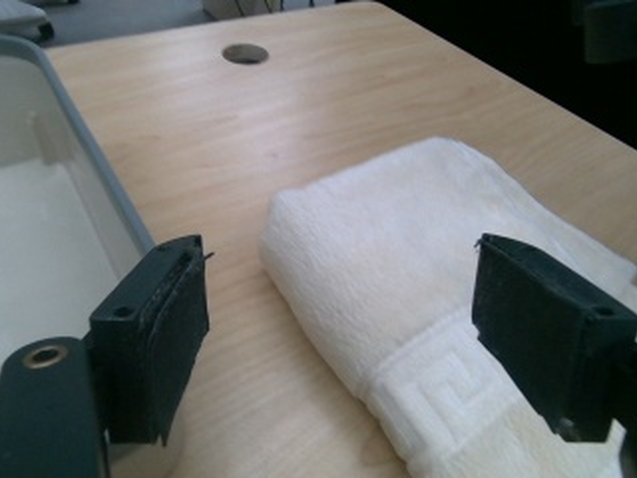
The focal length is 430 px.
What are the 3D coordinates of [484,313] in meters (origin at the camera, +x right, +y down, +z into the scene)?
(0.036, 0.016, 0.095)

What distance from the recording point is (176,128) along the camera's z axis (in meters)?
0.354

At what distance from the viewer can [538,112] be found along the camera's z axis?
443mm

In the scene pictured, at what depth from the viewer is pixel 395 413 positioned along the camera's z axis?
0.601ft

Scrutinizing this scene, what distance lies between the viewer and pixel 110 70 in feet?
1.327

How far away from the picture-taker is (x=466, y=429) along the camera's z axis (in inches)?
7.05

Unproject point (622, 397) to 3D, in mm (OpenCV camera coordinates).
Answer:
(46, 24, 68)

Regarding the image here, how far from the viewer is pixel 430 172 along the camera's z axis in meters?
0.271

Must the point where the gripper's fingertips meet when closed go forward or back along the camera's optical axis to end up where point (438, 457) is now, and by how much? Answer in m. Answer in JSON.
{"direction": "forward", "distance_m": 0.059}

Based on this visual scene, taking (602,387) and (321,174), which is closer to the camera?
(602,387)

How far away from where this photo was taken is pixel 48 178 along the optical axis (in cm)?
28.7

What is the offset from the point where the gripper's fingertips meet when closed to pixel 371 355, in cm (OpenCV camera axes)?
(1.9, 4.4, 8.0)

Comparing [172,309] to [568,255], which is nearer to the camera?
[172,309]

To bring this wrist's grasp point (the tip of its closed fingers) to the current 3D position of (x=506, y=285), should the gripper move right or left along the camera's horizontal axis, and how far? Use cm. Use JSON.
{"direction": "right", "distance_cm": 3.4}

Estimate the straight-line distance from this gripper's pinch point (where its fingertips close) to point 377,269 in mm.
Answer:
103

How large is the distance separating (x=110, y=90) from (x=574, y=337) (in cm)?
41.4

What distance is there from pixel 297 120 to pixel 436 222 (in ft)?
0.616

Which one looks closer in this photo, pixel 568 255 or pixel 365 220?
pixel 365 220

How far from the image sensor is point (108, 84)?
0.386m

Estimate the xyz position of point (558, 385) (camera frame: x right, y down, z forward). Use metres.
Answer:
(0.040, 0.024, 0.074)

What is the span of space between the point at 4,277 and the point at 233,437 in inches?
6.25

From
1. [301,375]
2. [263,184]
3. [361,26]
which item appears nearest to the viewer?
[301,375]

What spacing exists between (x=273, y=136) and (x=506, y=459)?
279mm

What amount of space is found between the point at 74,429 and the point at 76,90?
1.334 ft

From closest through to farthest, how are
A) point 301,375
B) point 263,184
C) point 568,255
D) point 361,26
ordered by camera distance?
point 301,375
point 568,255
point 263,184
point 361,26

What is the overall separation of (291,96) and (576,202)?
259 mm

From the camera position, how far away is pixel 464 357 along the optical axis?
195 millimetres
